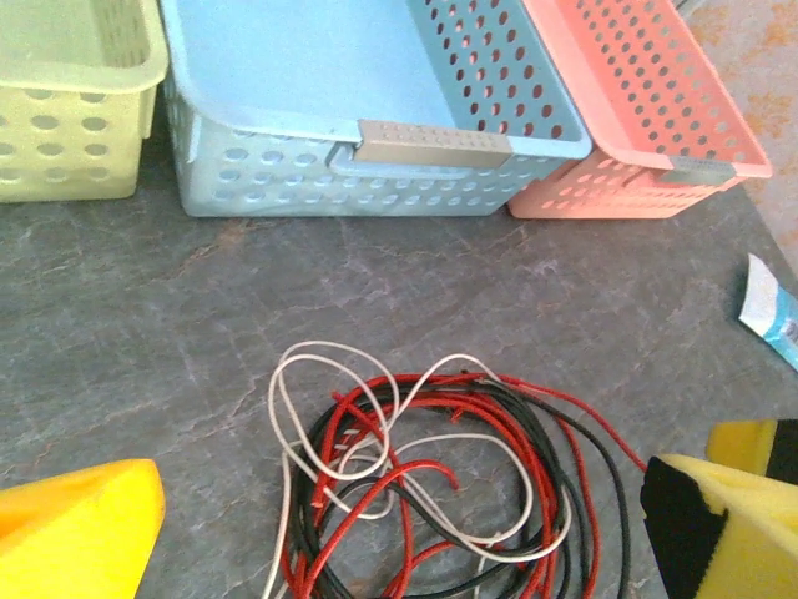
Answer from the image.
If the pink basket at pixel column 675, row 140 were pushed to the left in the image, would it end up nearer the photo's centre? yes
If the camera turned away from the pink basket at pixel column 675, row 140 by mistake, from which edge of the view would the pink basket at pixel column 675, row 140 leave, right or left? right
